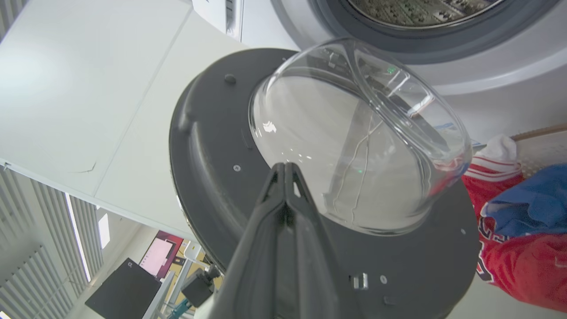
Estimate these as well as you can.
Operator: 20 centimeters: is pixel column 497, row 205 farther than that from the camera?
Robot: yes
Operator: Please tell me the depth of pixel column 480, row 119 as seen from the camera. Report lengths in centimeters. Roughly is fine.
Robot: 48 centimeters
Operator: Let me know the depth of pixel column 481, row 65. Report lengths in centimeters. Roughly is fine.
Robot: 37 centimeters
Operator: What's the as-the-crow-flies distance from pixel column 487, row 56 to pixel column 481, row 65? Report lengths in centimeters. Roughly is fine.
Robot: 2 centimeters
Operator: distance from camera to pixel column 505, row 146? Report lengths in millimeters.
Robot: 426 millimeters
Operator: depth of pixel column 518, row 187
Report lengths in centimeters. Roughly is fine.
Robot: 39 centimeters
